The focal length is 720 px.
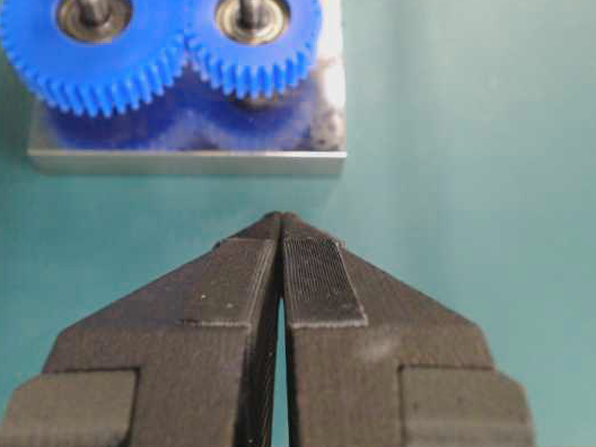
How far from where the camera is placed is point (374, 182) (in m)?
0.355

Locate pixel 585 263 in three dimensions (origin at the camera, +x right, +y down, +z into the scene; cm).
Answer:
(13.7, 1.9, 34.4)

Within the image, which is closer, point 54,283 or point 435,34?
point 54,283

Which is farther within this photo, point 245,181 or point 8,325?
point 245,181

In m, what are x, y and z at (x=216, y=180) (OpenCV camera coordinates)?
(-0.040, -0.021, 0.352)

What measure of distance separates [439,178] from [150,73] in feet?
0.489

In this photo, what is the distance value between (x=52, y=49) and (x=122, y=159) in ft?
0.199

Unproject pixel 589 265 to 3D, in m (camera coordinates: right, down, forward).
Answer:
(0.139, 0.020, 0.343)

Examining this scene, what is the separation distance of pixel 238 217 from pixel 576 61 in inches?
7.95

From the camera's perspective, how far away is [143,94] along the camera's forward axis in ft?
1.019

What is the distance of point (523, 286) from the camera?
33.8 centimetres

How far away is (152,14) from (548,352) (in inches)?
9.15

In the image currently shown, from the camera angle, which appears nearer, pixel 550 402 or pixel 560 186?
pixel 550 402

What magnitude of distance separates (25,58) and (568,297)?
10.45 inches

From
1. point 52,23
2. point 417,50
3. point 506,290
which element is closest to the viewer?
point 52,23

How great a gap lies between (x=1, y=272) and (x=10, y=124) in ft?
0.256

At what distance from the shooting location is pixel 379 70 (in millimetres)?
379

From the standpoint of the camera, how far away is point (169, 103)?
1.130ft

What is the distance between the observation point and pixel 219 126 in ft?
1.118

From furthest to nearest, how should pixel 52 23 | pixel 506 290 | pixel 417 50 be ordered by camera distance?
pixel 417 50, pixel 506 290, pixel 52 23

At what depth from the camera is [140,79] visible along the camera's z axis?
0.300m

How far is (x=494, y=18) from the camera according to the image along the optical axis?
394 mm

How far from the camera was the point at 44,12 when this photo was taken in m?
0.308
